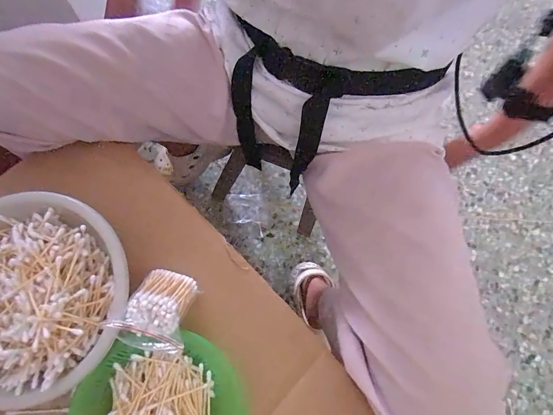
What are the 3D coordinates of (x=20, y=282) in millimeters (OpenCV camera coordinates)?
(-237, 69, 277)

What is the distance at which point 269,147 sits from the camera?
20.53 inches

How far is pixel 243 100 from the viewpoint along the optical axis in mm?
442

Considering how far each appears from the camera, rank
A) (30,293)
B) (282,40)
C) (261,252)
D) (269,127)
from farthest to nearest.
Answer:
(261,252) → (269,127) → (282,40) → (30,293)

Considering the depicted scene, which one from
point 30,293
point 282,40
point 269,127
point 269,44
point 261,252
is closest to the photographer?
point 30,293

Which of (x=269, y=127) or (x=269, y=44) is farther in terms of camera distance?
(x=269, y=127)

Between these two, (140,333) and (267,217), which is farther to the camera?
(267,217)

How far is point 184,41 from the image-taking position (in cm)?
41.5

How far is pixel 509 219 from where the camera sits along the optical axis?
3.103 feet

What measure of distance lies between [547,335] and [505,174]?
418 mm

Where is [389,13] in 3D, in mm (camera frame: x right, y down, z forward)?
(82, -143, 249)

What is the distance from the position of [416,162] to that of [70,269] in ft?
1.347

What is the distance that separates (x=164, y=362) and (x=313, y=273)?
1.501 ft

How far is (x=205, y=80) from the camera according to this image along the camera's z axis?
0.436 metres

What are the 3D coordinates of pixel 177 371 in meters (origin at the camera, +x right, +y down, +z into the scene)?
(-0.104, 0.171, 0.330)

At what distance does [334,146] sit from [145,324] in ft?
1.004

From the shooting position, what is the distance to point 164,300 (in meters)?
0.301

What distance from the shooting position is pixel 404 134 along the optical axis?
423 mm

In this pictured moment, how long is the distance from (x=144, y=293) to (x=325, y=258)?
611 millimetres

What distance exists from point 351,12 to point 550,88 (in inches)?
12.51

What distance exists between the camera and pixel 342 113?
406 millimetres

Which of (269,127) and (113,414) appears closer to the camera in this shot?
(113,414)

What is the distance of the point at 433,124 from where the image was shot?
16.96 inches
